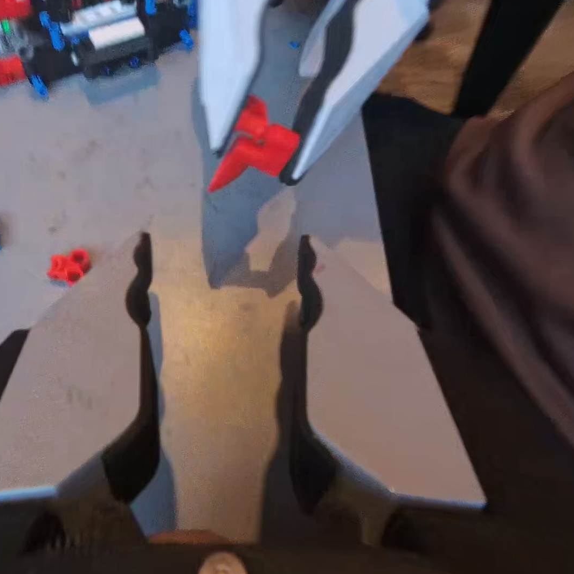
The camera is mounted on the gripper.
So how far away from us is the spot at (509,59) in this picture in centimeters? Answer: 42 centimeters.
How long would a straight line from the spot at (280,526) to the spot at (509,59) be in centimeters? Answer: 44 centimeters.
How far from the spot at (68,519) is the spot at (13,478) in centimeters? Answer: 1 centimeter.
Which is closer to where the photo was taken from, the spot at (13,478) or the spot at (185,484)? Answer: The spot at (13,478).
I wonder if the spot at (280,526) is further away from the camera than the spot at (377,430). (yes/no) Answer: Yes.
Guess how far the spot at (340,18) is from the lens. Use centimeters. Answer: 13 centimeters.
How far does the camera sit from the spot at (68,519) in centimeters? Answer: 6 centimeters.
